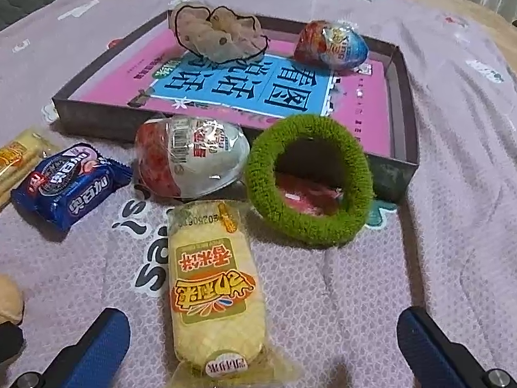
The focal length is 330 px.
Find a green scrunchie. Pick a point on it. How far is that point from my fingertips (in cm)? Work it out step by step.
Where the fingertips would meet: pixel (268, 305), depth ≈ 12.9 cm
Green scrunchie: pixel (334, 229), depth ≈ 18.0 cm
Forward = object depth − fingertip depth = 18.0 − 12.9 = 5.1 cm
Right of the fingertips ≈ 3.8 cm
Down from the fingertips ≈ -2.9 cm
Total distance = √(forward² + right² + down²) = √(5.1² + 3.8² + (-2.9)²) = 7.0 cm
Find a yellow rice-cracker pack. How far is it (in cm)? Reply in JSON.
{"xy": [222, 349], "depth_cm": 11.7}
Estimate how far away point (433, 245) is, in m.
0.183
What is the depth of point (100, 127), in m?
0.241
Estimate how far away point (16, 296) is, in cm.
14.0
